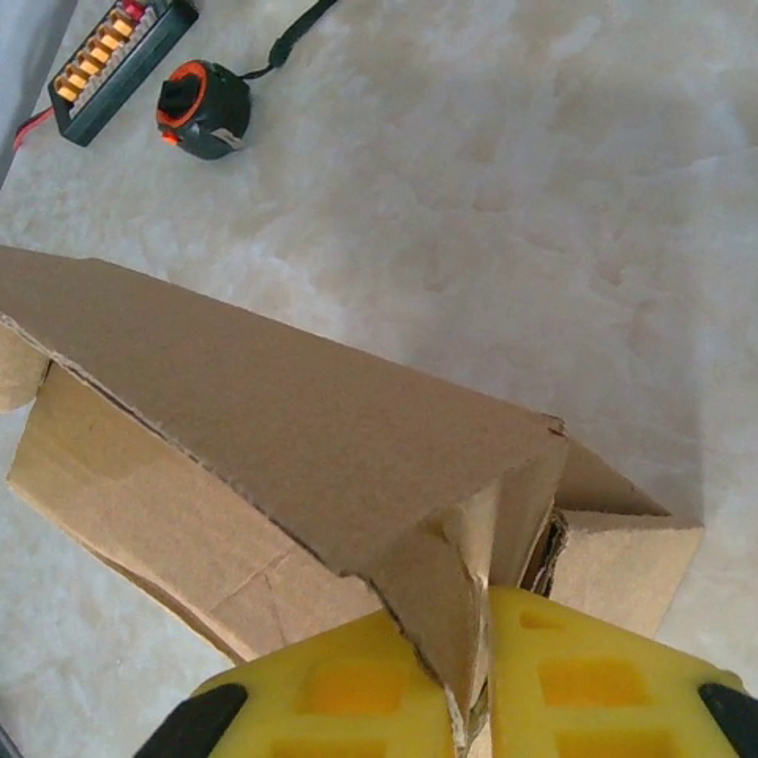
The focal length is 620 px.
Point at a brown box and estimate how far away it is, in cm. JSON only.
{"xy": [278, 480], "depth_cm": 7.2}
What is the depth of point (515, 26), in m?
0.31
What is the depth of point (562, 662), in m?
0.07
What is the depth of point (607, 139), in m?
0.27
